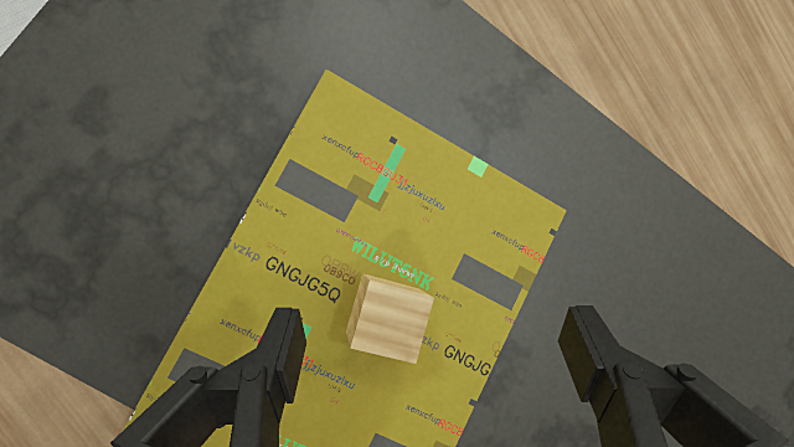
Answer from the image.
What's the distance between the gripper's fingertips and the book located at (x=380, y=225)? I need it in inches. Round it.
4

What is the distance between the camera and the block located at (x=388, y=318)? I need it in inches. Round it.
8

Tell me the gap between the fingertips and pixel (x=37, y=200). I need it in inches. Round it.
9

